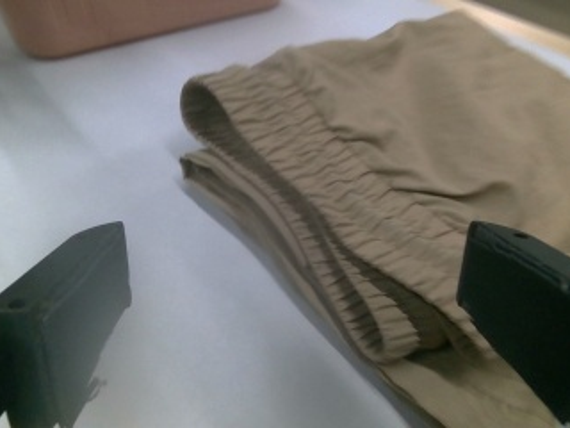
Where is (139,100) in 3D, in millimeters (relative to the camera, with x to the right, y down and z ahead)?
(-102, -79, 264)

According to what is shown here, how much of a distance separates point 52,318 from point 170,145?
186mm

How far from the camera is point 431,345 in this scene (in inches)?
5.66

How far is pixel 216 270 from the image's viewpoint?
17.6 cm

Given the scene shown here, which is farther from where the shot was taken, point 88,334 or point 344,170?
point 344,170

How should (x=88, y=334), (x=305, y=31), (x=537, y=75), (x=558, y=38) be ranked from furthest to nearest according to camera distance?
1. (x=558, y=38)
2. (x=305, y=31)
3. (x=537, y=75)
4. (x=88, y=334)

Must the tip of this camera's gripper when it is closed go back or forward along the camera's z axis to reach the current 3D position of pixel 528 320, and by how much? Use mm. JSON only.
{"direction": "back", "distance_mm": 36}

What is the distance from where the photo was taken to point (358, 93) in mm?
228

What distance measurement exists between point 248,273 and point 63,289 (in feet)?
0.376

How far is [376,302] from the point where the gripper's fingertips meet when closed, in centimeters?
5.1

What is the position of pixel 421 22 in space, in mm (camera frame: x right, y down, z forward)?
(101, -142, 293)

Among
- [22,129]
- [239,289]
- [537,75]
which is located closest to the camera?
[239,289]

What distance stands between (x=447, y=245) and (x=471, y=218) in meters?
0.028

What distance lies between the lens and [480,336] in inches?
4.68

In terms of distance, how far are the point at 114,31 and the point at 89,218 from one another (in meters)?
0.189

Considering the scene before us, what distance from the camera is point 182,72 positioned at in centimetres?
29.2

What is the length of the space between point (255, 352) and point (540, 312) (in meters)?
0.104

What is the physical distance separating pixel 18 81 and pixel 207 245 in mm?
214

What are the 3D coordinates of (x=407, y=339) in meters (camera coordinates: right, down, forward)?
(0.042, 0.044, 0.138)

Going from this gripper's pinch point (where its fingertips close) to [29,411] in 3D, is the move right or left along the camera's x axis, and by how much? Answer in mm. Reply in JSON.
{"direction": "left", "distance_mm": 43}

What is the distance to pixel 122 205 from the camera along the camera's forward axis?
0.649 feet

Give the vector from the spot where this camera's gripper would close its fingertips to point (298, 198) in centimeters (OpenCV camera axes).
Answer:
(0.4, -1.3, 5.8)

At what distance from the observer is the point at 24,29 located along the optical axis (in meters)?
0.267

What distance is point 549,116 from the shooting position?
0.780ft

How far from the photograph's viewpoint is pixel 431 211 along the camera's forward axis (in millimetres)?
177

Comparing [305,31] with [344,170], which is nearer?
[344,170]
